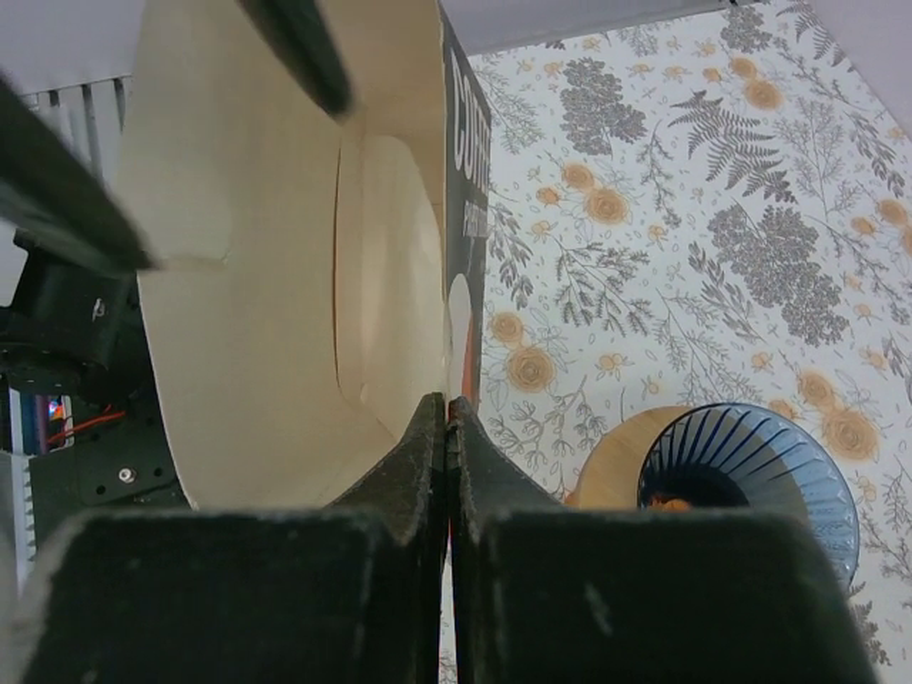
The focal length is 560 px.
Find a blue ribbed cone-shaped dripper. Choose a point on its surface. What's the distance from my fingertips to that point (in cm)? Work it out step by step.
Where the fingertips would meet: at (445, 410), depth ≈ 14.9 cm
Blue ribbed cone-shaped dripper: at (727, 455), depth ≈ 27.7 cm
Forward = object depth − fingertip depth = 27.7 − 14.9 = 12.8 cm
Right of the fingertips ≈ 13.9 cm
Down from the fingertips ≈ 3.8 cm
Distance = √(forward² + right² + down²) = √(12.8² + 13.9² + 3.8²) = 19.3 cm
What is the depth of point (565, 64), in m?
0.59
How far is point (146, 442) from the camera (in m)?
0.41
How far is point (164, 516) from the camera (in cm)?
3.4
